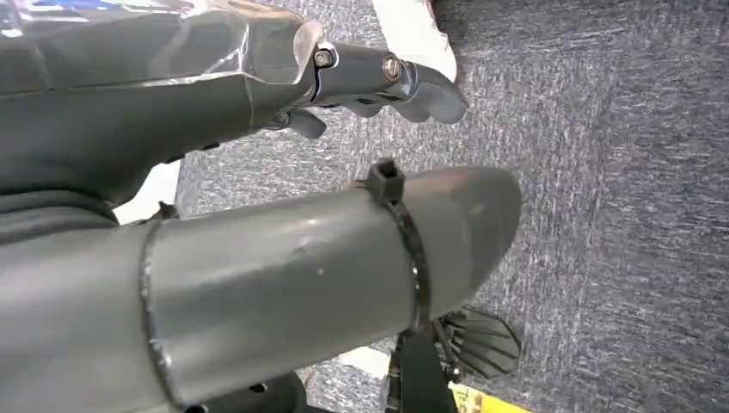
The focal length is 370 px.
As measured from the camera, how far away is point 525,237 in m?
0.592

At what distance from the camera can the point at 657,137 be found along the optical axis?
1.686 feet

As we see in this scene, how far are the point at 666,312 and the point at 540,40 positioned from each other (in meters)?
0.453

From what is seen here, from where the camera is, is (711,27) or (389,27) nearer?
(711,27)

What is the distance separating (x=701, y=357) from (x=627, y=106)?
0.352 m

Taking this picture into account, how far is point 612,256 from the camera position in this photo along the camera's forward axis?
52.7 cm

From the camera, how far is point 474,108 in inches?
25.93

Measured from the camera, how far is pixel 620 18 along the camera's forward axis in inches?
21.71

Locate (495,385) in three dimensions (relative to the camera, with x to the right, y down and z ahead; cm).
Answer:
(20.2, 28.8, 59.4)

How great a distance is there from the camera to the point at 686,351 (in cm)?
47.7

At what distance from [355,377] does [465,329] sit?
10.41 inches

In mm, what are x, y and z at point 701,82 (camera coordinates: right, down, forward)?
(449, -172, 496)

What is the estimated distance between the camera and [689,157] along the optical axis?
494 millimetres

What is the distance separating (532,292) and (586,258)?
95 millimetres

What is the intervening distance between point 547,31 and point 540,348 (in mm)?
511

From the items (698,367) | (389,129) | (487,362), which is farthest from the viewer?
(389,129)

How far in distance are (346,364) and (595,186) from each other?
560mm

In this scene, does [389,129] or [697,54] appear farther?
[389,129]

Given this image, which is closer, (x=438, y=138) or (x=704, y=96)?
(x=704, y=96)

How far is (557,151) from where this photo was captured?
579 millimetres

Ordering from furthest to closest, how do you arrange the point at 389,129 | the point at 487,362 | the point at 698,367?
the point at 389,129 > the point at 487,362 > the point at 698,367

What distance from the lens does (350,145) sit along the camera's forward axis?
79.3cm

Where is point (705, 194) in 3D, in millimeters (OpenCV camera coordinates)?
(443, -18, 482)
